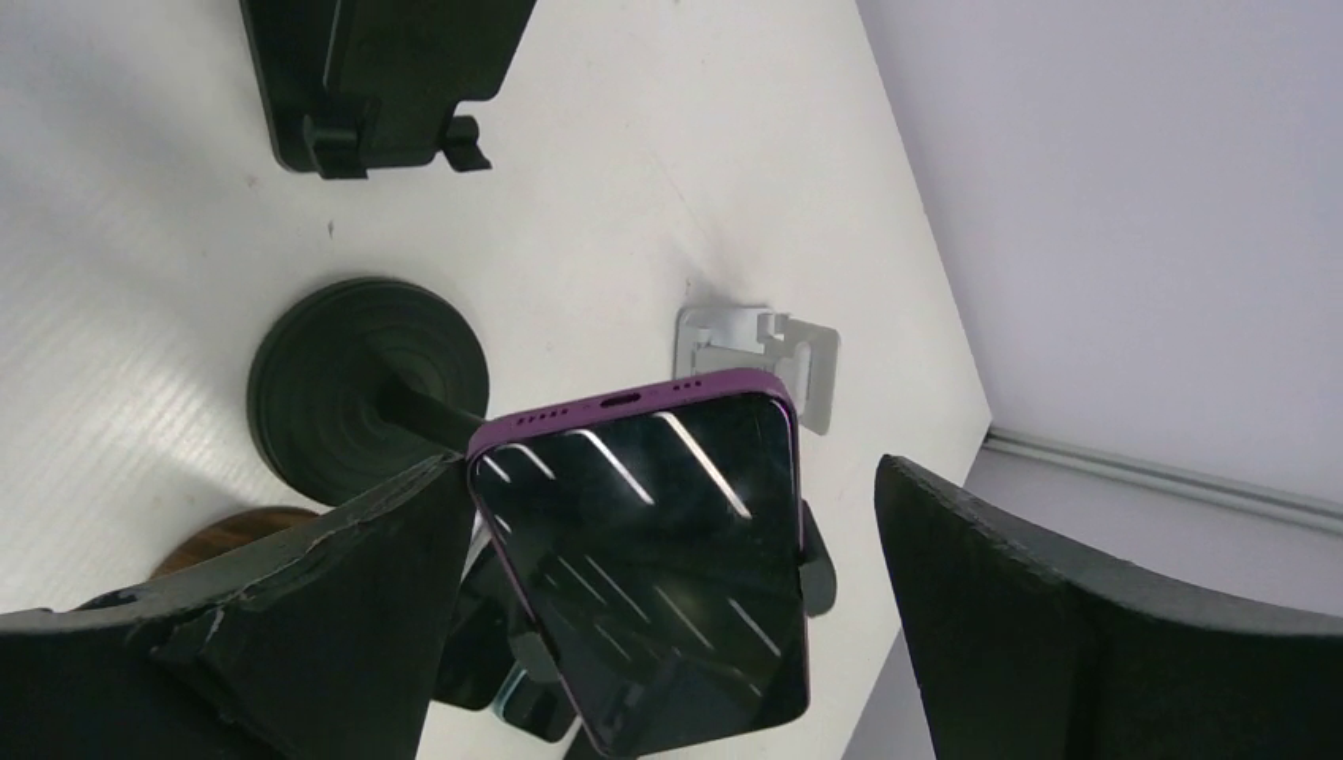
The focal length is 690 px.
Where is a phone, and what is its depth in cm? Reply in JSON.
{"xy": [651, 554], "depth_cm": 14.5}
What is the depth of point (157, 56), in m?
0.252
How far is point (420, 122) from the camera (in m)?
0.267
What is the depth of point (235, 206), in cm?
27.9
